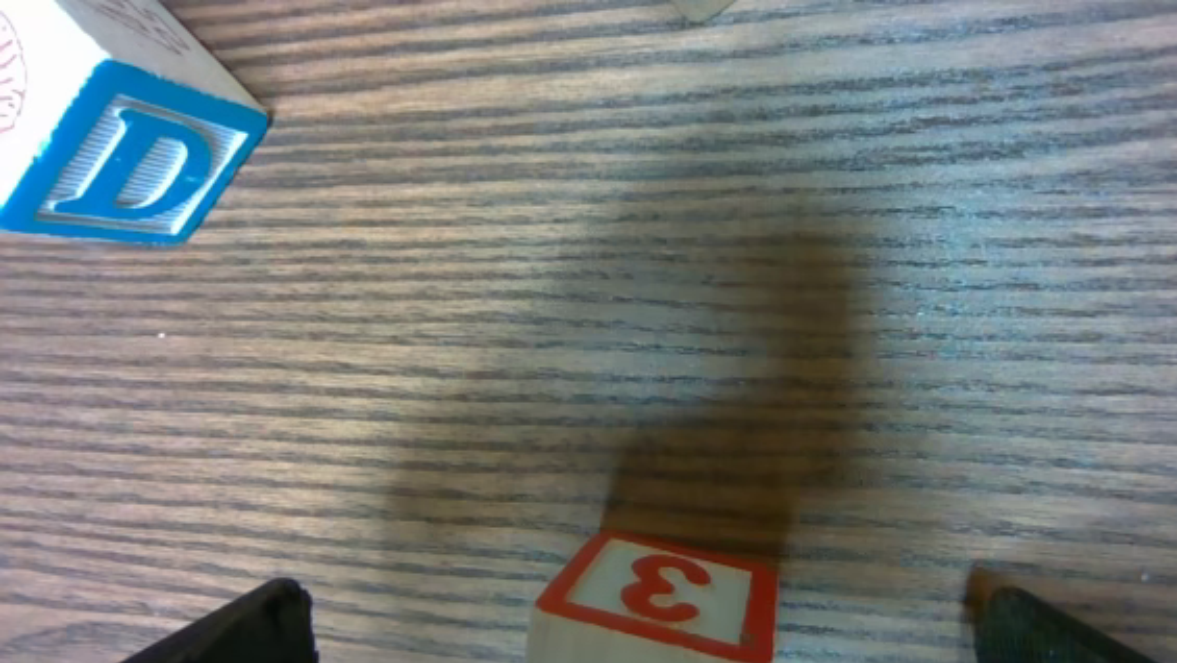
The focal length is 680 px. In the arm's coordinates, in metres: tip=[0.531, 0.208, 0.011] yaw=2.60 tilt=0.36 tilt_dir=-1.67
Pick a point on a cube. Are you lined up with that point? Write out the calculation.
Cube: pixel (132, 121)
Where the gripper would land: (659, 620)
Gap right in the image ≈ -0.075 m
Gap up in the image ≈ 0.068 m
Image right, in the arm's axes = (cos(yaw), sin(yaw)) = (cos(2.60), sin(2.60)) = (-0.857, 0.516)
Image up, in the arm's axes = (-sin(yaw), cos(yaw)) = (-0.516, -0.857)
Move = gap right × image right + gap up × image up = -0.075 × (-0.857, 0.516) + 0.068 × (-0.516, -0.857) = (0.029, -0.097) m
New position = tip + move = (0.531, 0.208) + (0.029, -0.097) = (0.560, 0.111) m
Length of the move = √(0.029² + (-0.097)²) = 0.101 m
Lined up (within 0.02 m)? 0.101 ≥ 0.02, so no
